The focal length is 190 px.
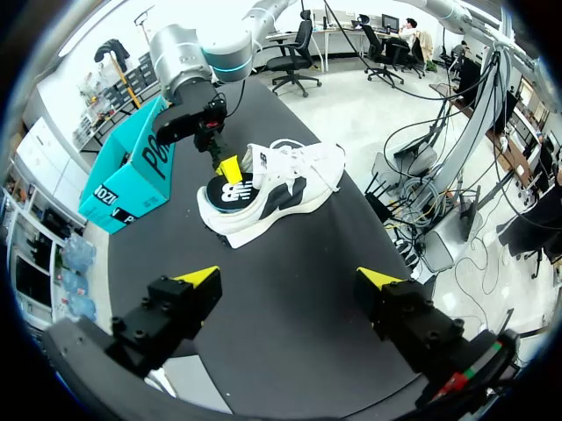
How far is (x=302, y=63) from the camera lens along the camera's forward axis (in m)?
1.668

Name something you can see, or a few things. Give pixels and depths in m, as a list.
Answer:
- sneaker (281, 189): 0.291 m

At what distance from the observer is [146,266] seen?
1.068ft

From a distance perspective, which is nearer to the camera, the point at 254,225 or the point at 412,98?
the point at 254,225

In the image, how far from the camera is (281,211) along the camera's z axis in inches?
12.84

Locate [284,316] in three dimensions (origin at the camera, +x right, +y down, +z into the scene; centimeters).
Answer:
(-0.1, 17.5, 25.8)

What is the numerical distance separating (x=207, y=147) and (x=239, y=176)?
0.278ft

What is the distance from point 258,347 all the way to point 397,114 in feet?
7.554

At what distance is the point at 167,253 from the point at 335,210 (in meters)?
0.365

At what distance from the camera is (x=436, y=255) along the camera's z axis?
2.249ft

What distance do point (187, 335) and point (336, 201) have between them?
32.8cm

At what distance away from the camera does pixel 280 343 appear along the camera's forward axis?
0.771 ft

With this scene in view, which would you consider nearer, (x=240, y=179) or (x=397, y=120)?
(x=240, y=179)

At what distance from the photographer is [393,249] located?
28.4 centimetres

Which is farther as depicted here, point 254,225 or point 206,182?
point 206,182

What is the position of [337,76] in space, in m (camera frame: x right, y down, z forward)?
(0.790, -1.959, 2.217)

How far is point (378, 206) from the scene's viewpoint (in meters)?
0.992

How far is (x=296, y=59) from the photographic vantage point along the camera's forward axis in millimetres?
1646
